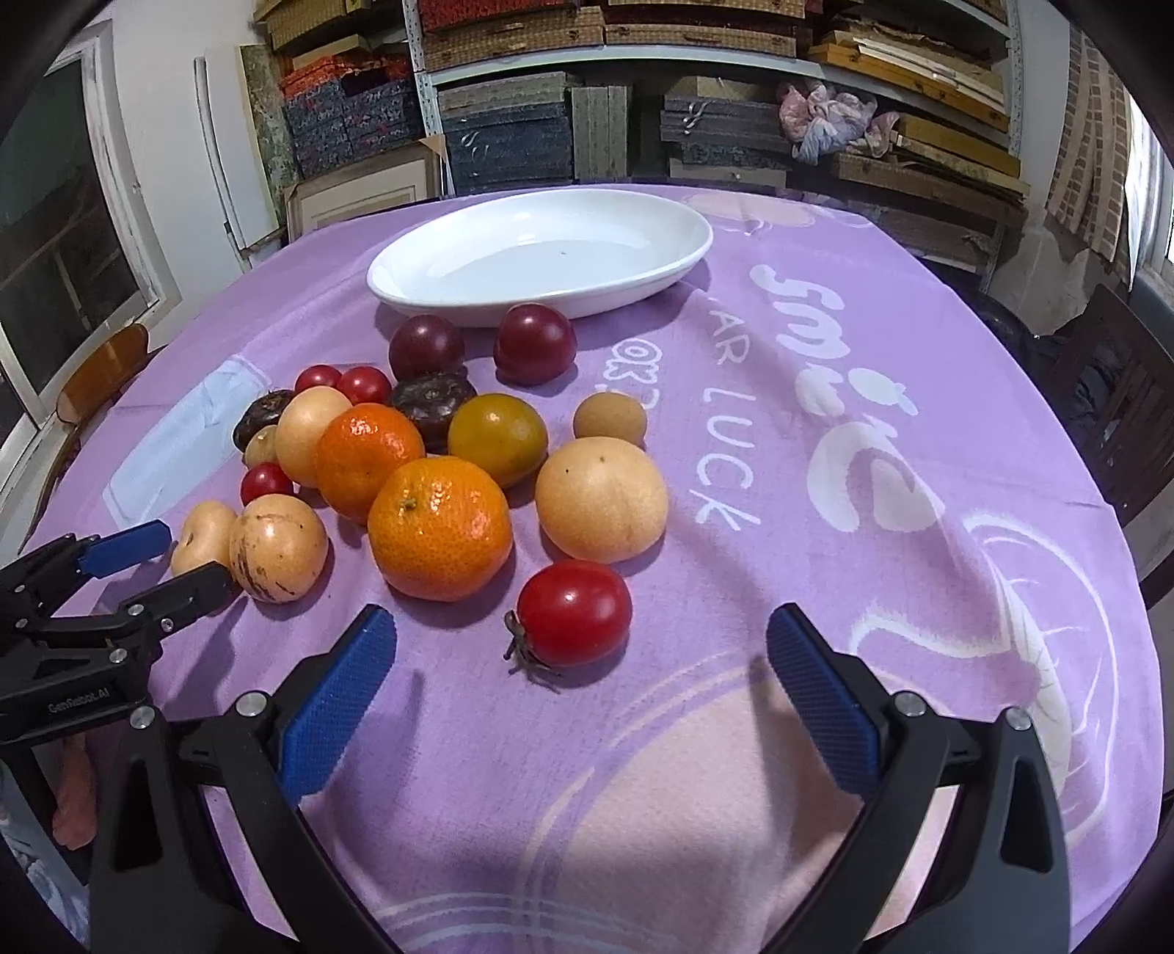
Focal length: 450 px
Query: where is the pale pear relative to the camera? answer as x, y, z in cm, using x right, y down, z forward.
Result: (0.7, 0.5, 13.8)
